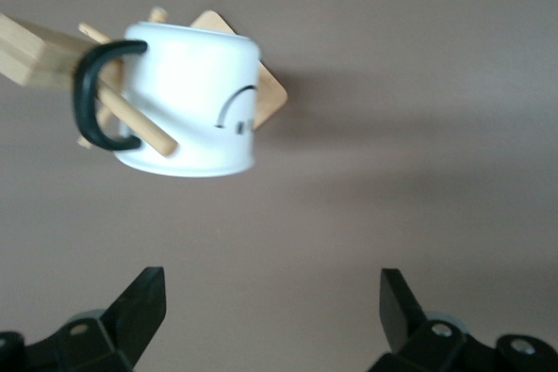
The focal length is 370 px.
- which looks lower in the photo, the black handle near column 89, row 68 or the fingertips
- the fingertips
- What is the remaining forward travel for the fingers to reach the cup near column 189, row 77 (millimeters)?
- approximately 64 mm
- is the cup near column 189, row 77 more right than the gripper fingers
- no
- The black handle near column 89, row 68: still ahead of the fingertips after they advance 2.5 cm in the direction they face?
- yes
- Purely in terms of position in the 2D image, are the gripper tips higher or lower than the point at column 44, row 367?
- higher
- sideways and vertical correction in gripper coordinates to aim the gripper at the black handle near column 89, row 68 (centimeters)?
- left: 10.1 cm / up: 10.3 cm
